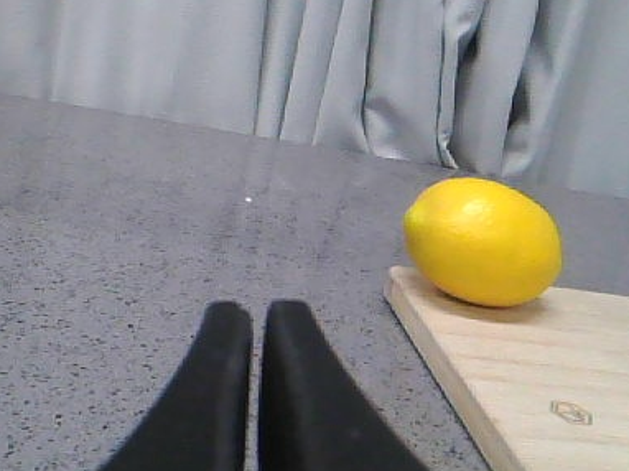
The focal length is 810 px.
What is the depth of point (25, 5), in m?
0.746
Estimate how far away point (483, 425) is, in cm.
32.8
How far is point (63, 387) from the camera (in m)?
0.320
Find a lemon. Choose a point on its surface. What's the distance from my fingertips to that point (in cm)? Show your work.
Where the fingertips would meet: pixel (256, 359), depth ≈ 11.6 cm
Lemon: pixel (483, 242), depth ≈ 39.8 cm
Forward = object depth - fingertip depth = 39.8 - 11.6 = 28.2 cm
Right of the fingertips ≈ 11.0 cm
Down from the fingertips ≈ 2.3 cm
Straight-line distance = sqrt(forward^2 + right^2 + down^2) = sqrt(28.2^2 + 11.0^2 + 2.3^2) = 30.4 cm
